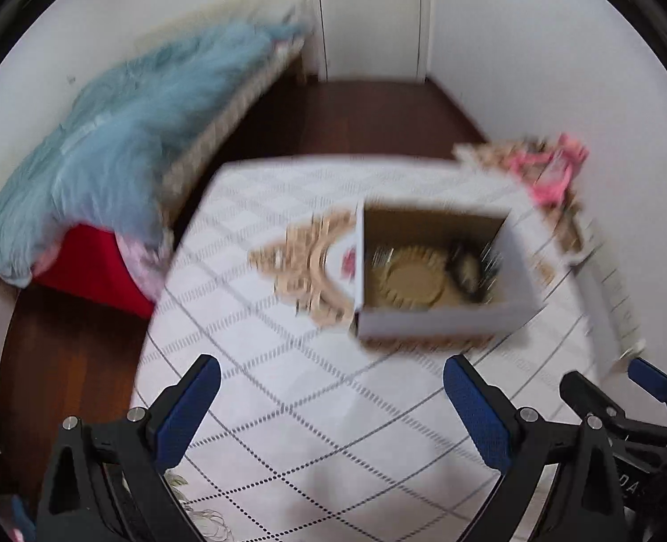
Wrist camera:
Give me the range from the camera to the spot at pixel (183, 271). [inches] Looks like 12.8 inches.
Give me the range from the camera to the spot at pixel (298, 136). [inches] Looks like 53.2 inches.
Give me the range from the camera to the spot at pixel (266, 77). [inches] Looks like 36.2 inches.
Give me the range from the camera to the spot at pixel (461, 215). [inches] Looks like 10.7 inches.
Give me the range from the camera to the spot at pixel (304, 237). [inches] Looks like 13.6 inches.
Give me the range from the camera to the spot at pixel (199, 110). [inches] Looks like 20.1 inches.
